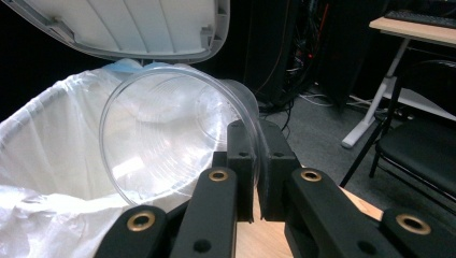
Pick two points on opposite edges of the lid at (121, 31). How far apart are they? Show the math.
Physical size ≈ 18.8 cm
Edges: (44, 31), (227, 31)
Size in the image = 227 - 44 = 183 px
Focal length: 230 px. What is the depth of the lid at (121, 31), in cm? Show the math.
Distance = focal length · physical size / size in the image = 230 · 18.8 / 183 = 23.6 cm
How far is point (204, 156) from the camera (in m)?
0.165
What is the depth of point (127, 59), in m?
0.286
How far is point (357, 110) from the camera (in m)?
1.916
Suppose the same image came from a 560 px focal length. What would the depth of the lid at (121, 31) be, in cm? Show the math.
Distance = focal length · physical size / size in the image = 560 · 18.8 / 183 = 57.5 cm
